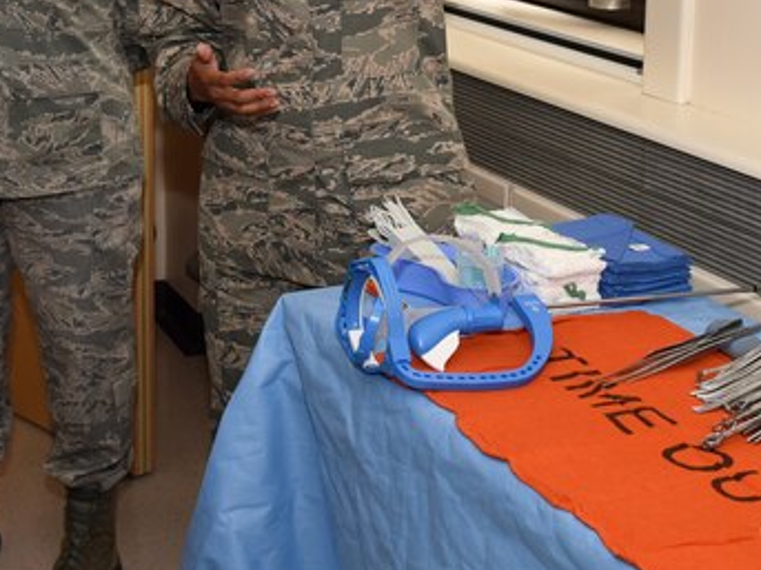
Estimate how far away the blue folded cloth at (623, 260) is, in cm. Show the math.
Opposite edges: (551, 226), (691, 288)
True size: about 19.2 cm
Size in pixels = sqrt((691 - 551)^2 + (288 - 226)^2) = 153 px
Focal length: about 1470 px
Depth = focal length * true size / size in pixels = 1470 * 19.2 / 153 = 184.5 cm
